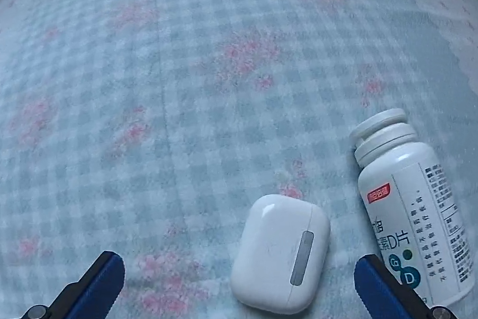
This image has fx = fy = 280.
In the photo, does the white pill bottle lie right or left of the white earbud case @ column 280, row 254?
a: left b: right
b
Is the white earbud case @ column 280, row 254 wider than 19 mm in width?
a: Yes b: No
a
